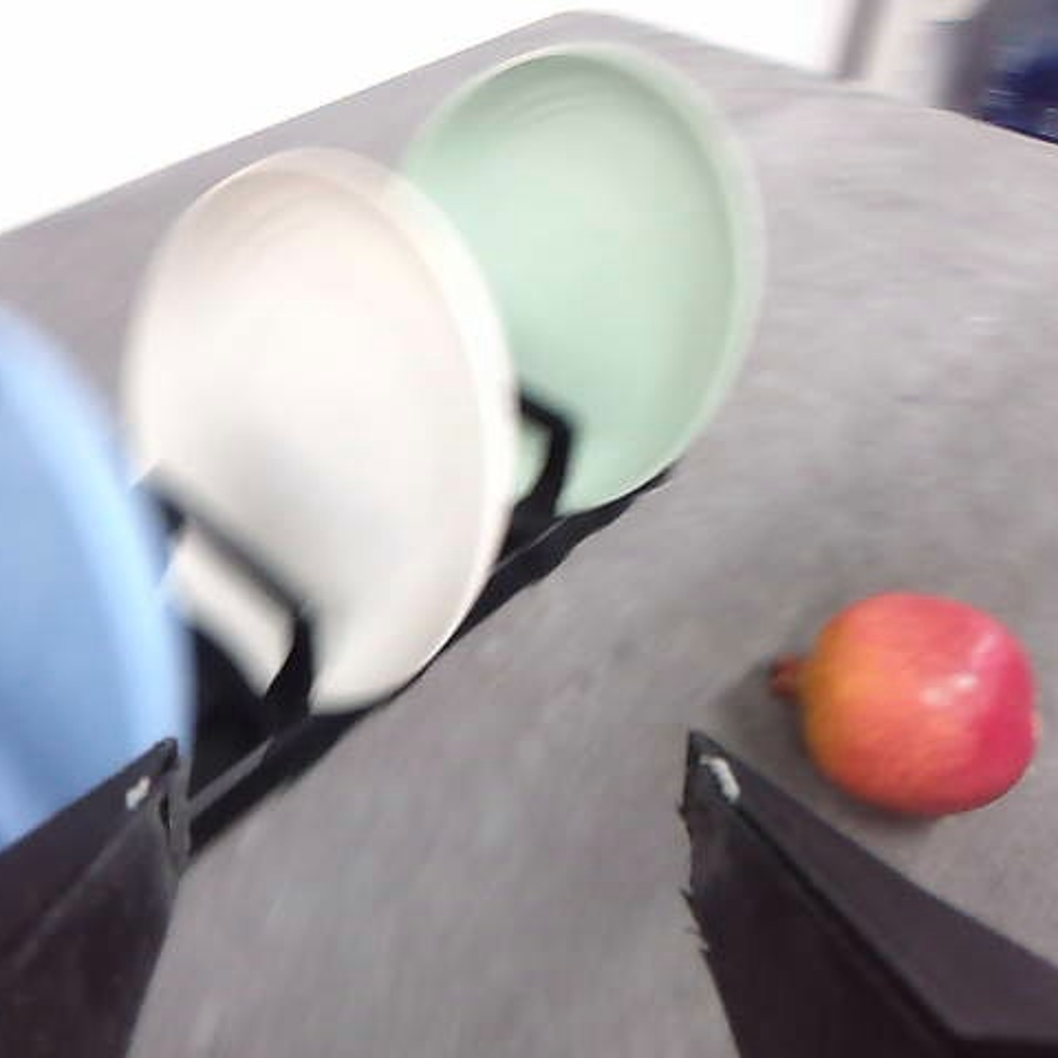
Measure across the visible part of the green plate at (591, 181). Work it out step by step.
Actual size ≈ 18.7 cm
Opposite edges: (523, 57), (697, 431)
Size in pixels = √((697 - 523)² + (431 - 57)²) = 412 px
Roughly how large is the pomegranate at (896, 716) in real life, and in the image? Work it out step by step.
Actual size ≈ 8.2 cm
Opposite edges: (817, 760), (1021, 647)
Size in pixels = √((1021 - 817)² + (760 - 647)²) = 233 px
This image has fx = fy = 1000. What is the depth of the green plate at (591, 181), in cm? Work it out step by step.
Depth = focal length · actual size / size in pixels = 1000 · 18.7 / 412 = 45.4 cm
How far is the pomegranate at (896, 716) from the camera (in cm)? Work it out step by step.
Depth = focal length · actual size / size in pixels = 1000 · 8.2 / 233 = 35.2 cm
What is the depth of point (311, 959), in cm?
35.0
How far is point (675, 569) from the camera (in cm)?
48.1
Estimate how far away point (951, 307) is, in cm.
63.9
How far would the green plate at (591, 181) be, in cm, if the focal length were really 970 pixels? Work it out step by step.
Depth = focal length · actual size / size in pixels = 970 · 18.7 / 412 = 44.0 cm
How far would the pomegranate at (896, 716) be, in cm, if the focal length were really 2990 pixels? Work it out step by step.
Depth = focal length · actual size / size in pixels = 2990 · 8.2 / 233 = 105.2 cm
